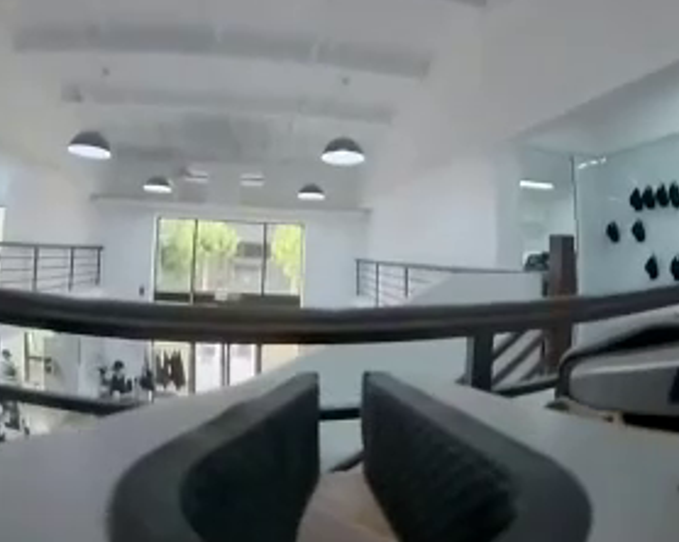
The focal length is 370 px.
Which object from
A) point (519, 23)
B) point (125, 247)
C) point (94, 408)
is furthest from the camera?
point (125, 247)

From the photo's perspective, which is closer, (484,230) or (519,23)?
(519,23)

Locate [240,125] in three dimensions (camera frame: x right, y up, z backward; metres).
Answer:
(-1.610, 2.304, -5.463)

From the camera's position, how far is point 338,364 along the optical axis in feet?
7.280

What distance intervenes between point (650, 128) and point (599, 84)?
1.644 m

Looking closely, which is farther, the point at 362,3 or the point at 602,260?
the point at 602,260

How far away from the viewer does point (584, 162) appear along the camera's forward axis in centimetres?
395.6

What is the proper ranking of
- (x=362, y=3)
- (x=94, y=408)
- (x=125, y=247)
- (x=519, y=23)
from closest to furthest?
(x=94, y=408)
(x=519, y=23)
(x=362, y=3)
(x=125, y=247)

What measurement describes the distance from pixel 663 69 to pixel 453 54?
2.633 metres

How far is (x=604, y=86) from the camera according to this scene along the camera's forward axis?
6.264 feet

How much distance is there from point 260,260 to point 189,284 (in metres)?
1.367

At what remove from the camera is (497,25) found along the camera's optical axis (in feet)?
9.376

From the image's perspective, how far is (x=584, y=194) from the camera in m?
3.942

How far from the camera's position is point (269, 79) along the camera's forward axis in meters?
4.415

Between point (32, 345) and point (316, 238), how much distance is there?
6.188m

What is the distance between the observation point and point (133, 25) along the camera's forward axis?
10.836 ft

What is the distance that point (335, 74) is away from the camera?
4.313 meters

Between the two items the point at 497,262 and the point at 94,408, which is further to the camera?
the point at 497,262

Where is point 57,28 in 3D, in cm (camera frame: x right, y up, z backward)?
(-340.3, 271.6, -307.1)

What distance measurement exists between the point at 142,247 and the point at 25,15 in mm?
4294

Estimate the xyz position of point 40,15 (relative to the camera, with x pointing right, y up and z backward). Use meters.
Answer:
(-3.437, 2.702, -2.782)

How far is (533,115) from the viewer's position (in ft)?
8.641

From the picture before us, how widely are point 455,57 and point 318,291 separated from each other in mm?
4464
